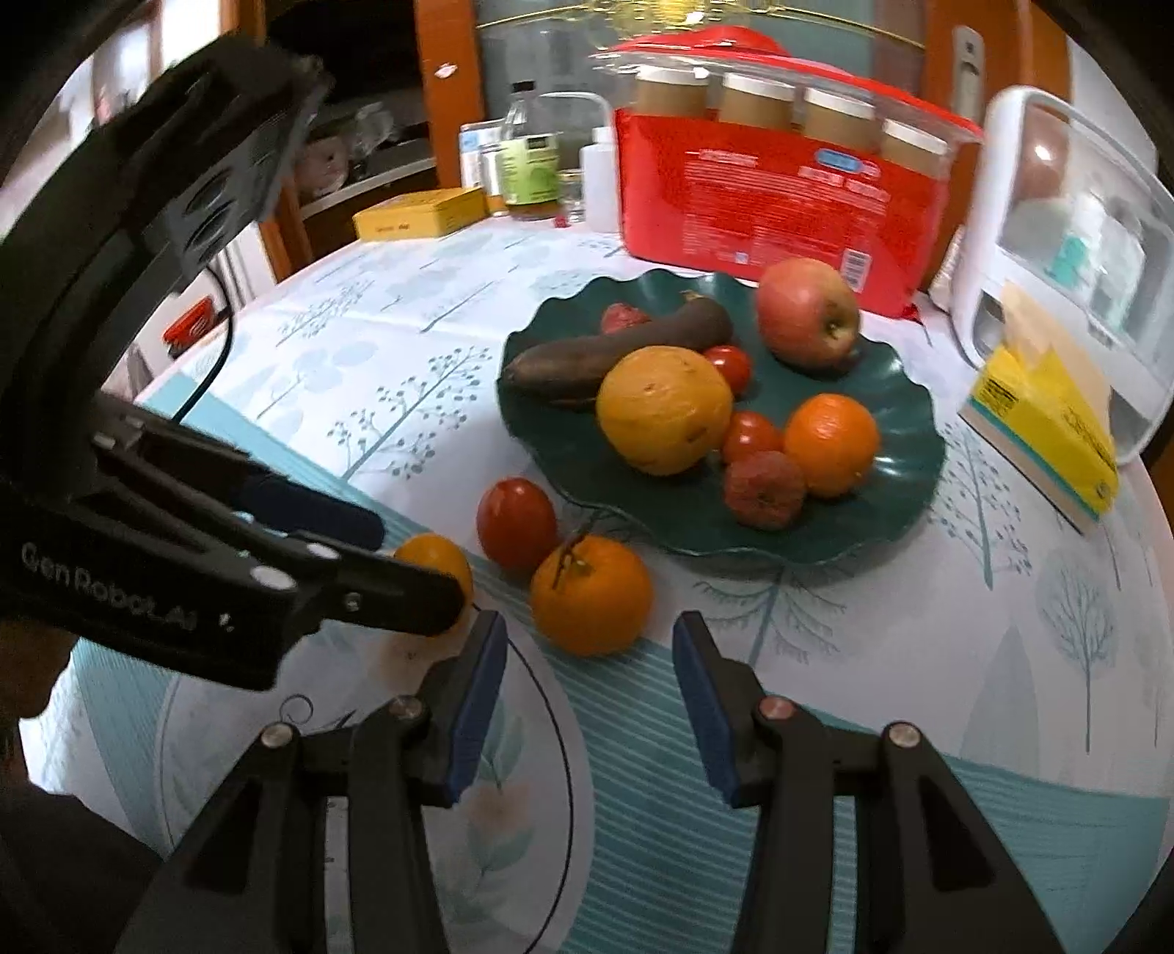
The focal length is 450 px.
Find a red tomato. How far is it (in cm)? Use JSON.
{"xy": [515, 511], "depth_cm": 16.1}
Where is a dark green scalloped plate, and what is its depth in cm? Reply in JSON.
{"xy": [682, 511], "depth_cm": 18.0}
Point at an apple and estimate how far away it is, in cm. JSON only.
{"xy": [808, 312], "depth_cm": 21.3}
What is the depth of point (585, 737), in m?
0.134
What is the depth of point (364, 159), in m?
1.049
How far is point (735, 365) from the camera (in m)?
0.211
